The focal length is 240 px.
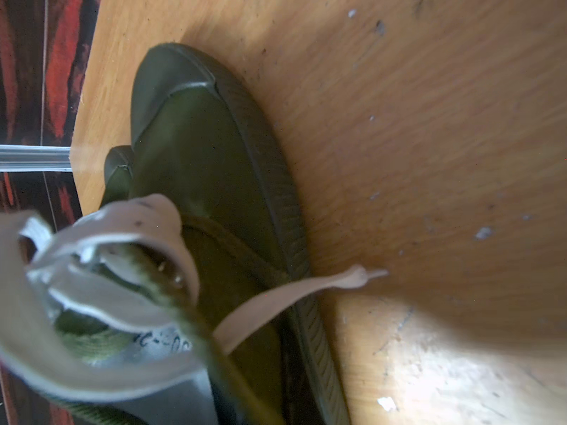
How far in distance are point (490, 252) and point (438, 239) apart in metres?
0.014

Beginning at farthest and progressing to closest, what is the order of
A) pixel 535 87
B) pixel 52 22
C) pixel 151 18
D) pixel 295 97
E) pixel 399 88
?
1. pixel 52 22
2. pixel 151 18
3. pixel 295 97
4. pixel 399 88
5. pixel 535 87

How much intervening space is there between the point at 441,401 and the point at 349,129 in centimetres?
10.5

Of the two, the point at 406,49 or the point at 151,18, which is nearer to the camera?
the point at 406,49

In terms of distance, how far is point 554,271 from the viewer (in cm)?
7.1

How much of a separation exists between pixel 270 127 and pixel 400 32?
6.5cm

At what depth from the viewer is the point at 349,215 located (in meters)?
0.107

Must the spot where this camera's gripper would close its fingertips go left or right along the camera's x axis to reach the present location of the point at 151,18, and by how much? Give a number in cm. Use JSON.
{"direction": "left", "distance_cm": 10.8}

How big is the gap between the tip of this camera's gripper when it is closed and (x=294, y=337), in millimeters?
12

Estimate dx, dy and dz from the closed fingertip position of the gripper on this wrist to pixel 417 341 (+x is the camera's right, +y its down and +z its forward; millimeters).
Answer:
(56, -2, 1)

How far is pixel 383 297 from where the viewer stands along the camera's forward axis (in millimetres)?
102

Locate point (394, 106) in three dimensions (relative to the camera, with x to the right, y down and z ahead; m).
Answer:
(0.041, -0.037, 0.090)

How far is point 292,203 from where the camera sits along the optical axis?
0.388ft

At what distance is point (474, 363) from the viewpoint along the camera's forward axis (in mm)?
86

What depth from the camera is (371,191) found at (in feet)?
0.326

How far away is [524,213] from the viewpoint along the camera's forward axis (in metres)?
0.073

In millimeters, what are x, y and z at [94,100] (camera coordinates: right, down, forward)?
(-269, -149, 324)

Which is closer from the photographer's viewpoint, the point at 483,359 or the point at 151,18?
the point at 483,359

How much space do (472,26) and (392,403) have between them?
5.31 inches

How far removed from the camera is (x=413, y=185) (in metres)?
0.090

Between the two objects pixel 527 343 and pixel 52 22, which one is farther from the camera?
pixel 52 22

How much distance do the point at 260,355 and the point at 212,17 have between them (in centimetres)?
17.5

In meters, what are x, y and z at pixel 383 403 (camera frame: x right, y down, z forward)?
(0.044, 0.080, 0.109)

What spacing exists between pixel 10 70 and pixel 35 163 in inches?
9.59

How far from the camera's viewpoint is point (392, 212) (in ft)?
0.314

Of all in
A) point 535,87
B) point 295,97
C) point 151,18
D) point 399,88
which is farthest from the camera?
point 151,18

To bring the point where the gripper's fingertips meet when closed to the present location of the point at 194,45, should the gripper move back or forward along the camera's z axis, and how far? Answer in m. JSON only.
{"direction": "forward", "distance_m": 0.064}
